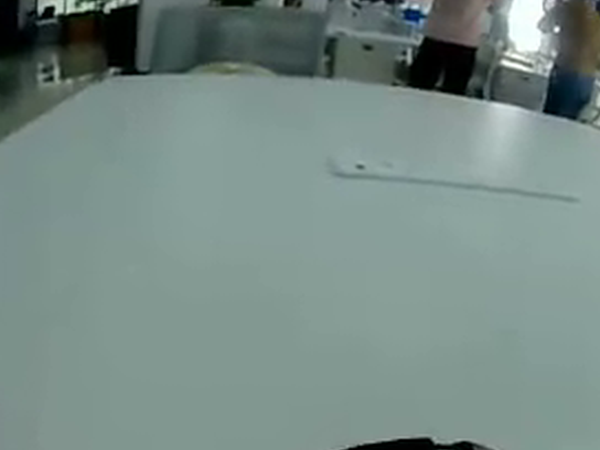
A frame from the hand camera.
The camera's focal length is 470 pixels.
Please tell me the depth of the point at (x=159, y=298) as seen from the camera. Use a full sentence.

Seen from the camera, the point at (x=159, y=298) lies at a depth of 10.5in.

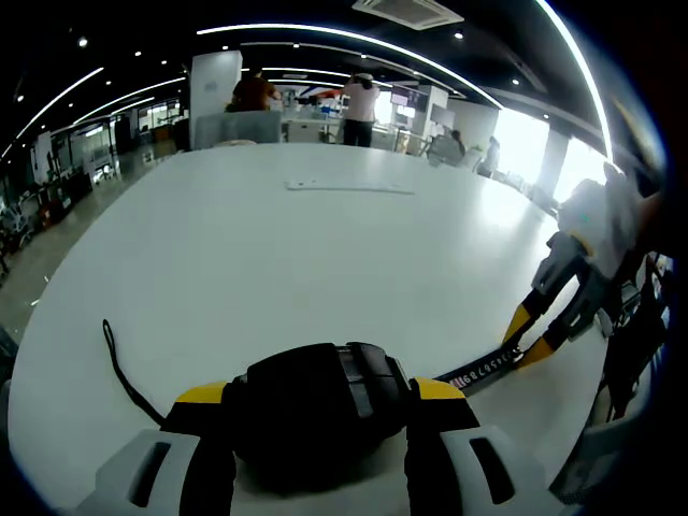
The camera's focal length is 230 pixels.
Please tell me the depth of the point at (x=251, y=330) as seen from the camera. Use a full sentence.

Seen from the camera, the point at (x=251, y=330) lies at a depth of 6.9in.

